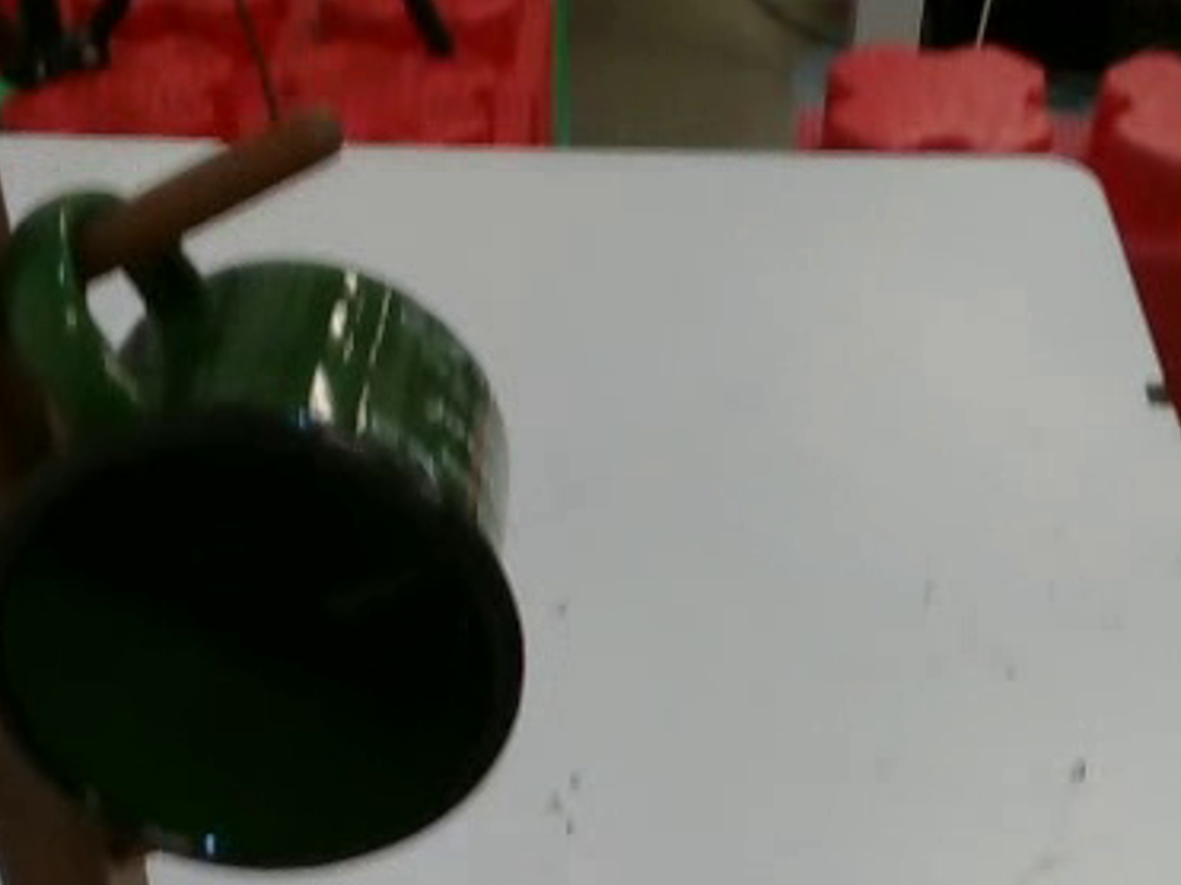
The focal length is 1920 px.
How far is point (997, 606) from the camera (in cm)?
67.7
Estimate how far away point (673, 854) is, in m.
0.59
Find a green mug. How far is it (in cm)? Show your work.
Pixel: (249, 628)
Edges: (220, 862), (286, 264)
Size in the image = √((286 − 220)² + (862 − 264)²) = 602 px
Actual size ≈ 10.5 cm
Distance = focal length × actual size / size in the image = 1920 × 10.5 / 602 = 33.5 cm
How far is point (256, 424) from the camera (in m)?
0.29
